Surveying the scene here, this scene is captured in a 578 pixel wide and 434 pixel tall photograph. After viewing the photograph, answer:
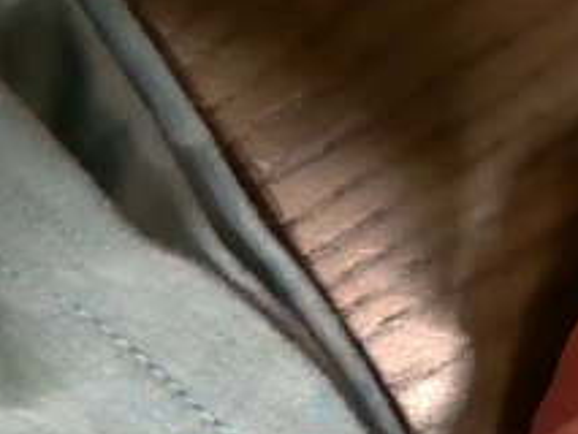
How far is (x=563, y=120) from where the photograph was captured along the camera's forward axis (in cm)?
10.5

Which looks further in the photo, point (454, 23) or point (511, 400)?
point (511, 400)

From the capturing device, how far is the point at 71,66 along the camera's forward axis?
99mm

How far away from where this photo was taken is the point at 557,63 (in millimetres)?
103

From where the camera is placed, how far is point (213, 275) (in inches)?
4.25

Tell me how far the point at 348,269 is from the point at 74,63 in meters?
0.04

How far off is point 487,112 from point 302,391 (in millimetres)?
42

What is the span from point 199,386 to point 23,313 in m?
0.03

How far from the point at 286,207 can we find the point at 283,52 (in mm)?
19

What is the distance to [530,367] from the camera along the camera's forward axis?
0.389ft

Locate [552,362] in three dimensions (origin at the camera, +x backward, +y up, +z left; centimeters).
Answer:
(-11.8, -2.0, -3.5)

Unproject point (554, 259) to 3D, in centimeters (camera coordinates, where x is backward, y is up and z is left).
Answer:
(-11.2, -0.5, -3.3)

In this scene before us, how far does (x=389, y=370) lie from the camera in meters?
0.12

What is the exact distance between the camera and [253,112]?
0.10 metres

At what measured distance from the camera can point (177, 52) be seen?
101 millimetres

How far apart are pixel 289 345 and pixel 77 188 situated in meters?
0.03

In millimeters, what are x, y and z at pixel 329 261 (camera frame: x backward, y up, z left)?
(-111, -6, -5)

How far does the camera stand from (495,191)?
10.8 cm

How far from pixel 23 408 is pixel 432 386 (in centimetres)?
5.6
